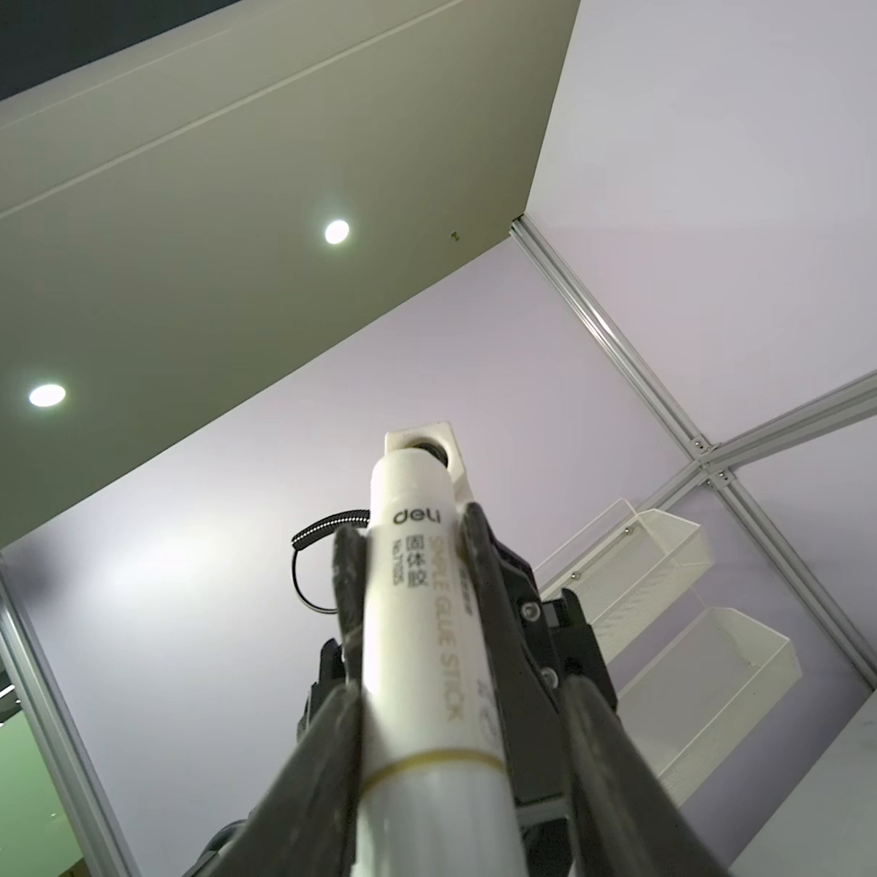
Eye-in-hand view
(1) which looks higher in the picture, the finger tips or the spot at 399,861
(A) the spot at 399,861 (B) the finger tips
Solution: B
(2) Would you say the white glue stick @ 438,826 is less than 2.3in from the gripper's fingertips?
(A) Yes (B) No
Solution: A
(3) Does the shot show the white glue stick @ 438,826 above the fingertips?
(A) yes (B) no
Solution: B
